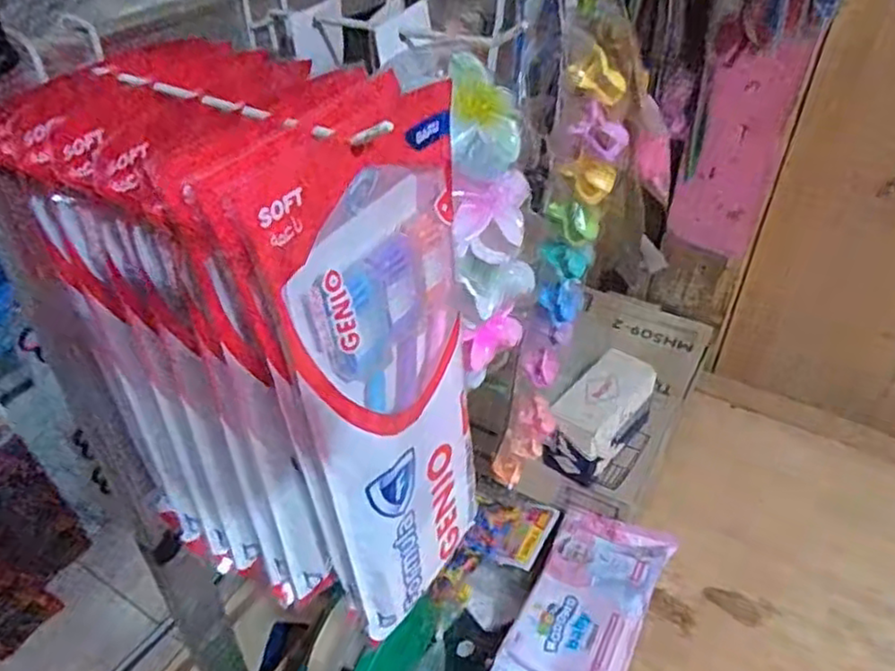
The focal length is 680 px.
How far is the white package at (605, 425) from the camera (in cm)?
66.3
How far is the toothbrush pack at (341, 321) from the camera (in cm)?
27.9
